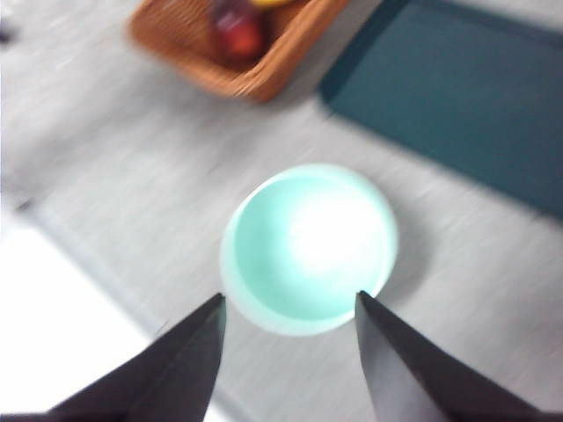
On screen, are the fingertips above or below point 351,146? The fingertips appear below point 351,146 in the 2D image.
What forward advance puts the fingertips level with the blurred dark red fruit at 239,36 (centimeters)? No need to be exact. 31 cm in the pointing direction.
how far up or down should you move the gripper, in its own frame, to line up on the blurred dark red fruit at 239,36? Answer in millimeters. It's 89 mm up.
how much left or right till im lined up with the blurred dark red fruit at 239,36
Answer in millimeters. It comes to 47 mm to the left.
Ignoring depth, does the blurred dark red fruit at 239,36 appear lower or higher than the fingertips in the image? In the image, the blurred dark red fruit at 239,36 appears higher than the fingertips.
